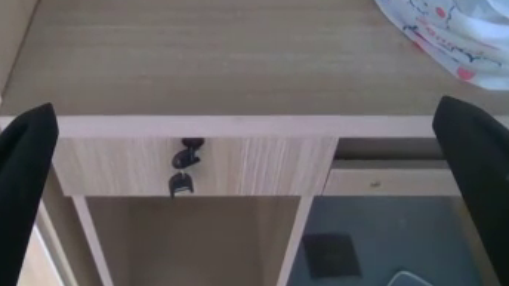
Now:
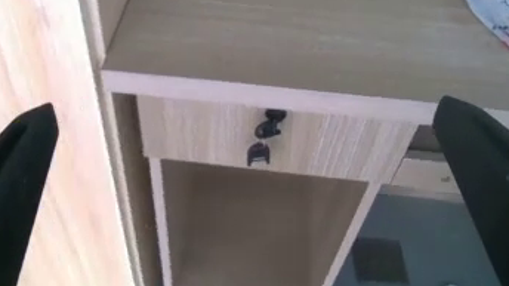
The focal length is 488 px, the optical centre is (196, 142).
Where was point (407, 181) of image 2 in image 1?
[337, 190]
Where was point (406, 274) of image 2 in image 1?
[358, 267]
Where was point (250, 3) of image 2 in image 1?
[157, 24]
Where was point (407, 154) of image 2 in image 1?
[333, 166]
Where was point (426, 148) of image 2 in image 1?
[355, 158]
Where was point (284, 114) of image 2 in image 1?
[202, 142]
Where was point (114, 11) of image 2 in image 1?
[10, 47]
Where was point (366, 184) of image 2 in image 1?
[298, 198]
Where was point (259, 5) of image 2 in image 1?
[167, 25]
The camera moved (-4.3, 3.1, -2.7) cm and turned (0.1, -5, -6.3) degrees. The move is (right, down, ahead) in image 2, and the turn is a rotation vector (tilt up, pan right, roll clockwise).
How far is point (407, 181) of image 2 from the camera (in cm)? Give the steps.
In image 1: (337, 190)
Lens distortion: small
Without the rotation = (337, 190) rotated by (-0.1, 5, 6.3) degrees = (378, 210)
Shift in x = 378 - 407 = -29 px
Pixels from centre = 378 - 196 = 182 px
Depth = (focal length · move right - pixels from centre · move ahead) / shift = (488 · (-4.3) - 182 · (-2.7)) / (-29) = (-2098.4 - (-491.4)) / (-29) = -1607 / (-29) = 55.4 cm
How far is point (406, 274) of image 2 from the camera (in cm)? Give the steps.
In image 1: (358, 267)
Lens distortion: small
Without the rotation = (358, 267) rotated by (-0.1, 5, 6.3) degrees = (391, 292)
Shift in y = 292 - 274 = 18 px
Pixels from centre = 292 - 142 = 150 px
Depth = (focal length · move down - pixels from centre · move ahead) / shift = (488 · 3.1 - 150 · (-2.7)) / 18 = (1512.8 - (-405)) / 18 = 1917.8 / 18 = 106.5 cm
